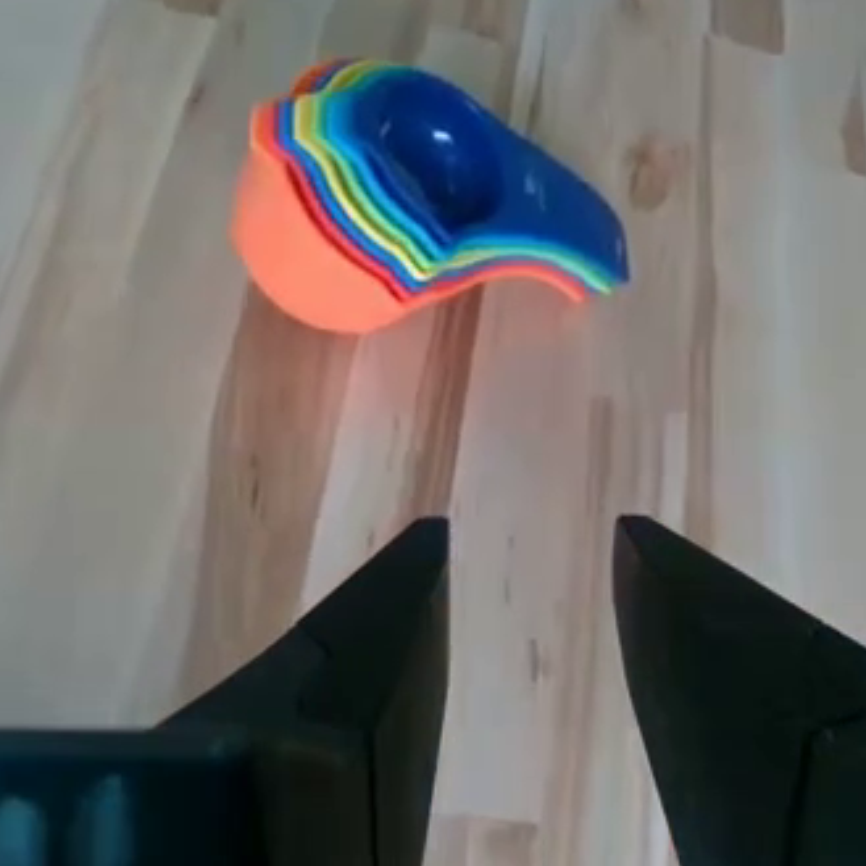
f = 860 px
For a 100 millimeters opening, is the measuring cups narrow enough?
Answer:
yes
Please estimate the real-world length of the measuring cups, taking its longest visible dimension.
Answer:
about 114 millimeters
